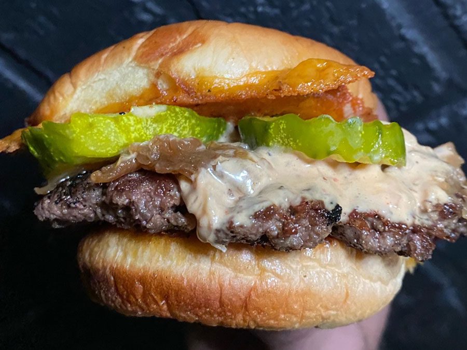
Input: What distance separates the caramelized onion from the camera?
Output: I'd estimate 17.7 centimetres.
Input: i need the depth for the bottom bun at pixel (236, 282)
Output: About 18.0 centimetres from the camera.
Input: In the real world which is larger: the bottom bun at pixel (236, 282) or the green pickle at pixel (113, 134)?
Output: The bottom bun is the larger one.
Input: Tell me how long the caramelized onion is, end to end.
Output: Around 4.3 centimetres, longest side.
